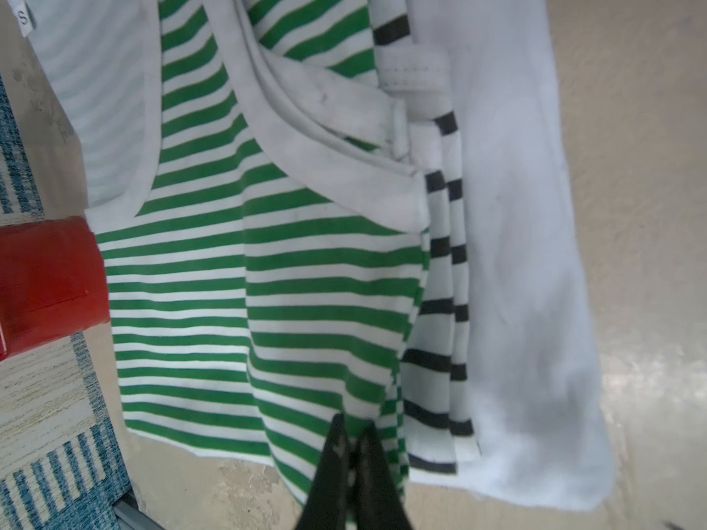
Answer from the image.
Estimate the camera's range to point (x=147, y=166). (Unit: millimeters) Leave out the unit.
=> 141
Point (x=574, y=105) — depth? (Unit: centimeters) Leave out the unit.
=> 8.5
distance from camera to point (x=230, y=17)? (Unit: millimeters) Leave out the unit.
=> 97
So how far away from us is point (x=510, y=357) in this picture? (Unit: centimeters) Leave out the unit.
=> 9.7
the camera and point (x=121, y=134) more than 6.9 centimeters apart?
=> Yep
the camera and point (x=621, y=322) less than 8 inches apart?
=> Yep
